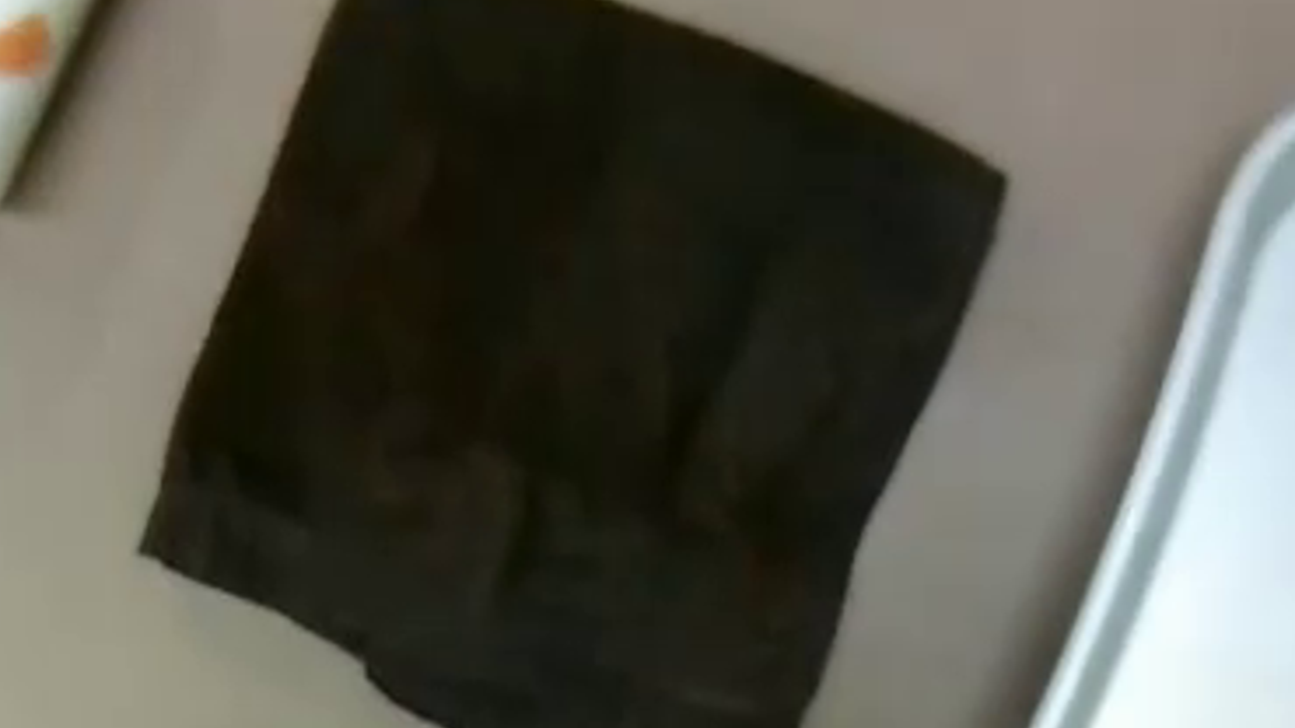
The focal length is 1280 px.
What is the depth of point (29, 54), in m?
0.283
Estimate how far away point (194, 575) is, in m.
0.291
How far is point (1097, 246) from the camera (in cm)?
25.6
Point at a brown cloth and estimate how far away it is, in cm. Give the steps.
Pixel: (589, 320)
Endpoints: (436, 722), (694, 34)
Apparent size = sqrt((694 - 436)^2 + (722 - 34)^2) = 735 px
True size: about 16.4 cm
Depth = focal length * true size / apparent size = 1280 * 16.4 / 735 = 28.6 cm
